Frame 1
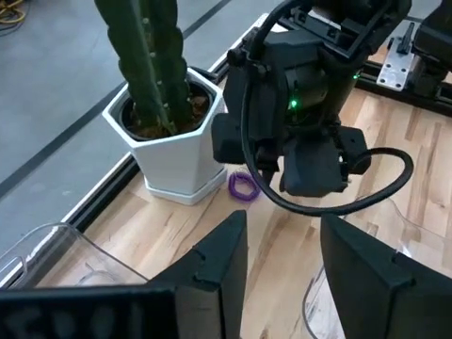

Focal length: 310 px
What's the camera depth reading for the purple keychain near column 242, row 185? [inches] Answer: Approximately 18.3 in.
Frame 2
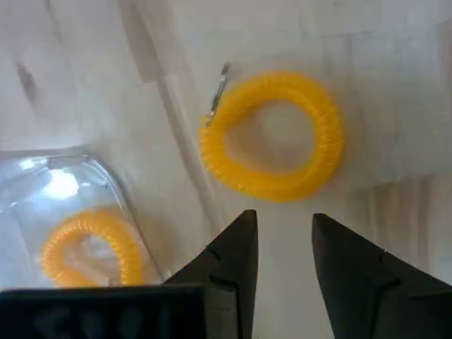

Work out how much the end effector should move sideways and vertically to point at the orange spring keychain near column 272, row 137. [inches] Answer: 0.2 in left, 1.1 in up.
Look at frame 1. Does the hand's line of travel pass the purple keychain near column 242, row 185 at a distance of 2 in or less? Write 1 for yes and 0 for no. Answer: 0
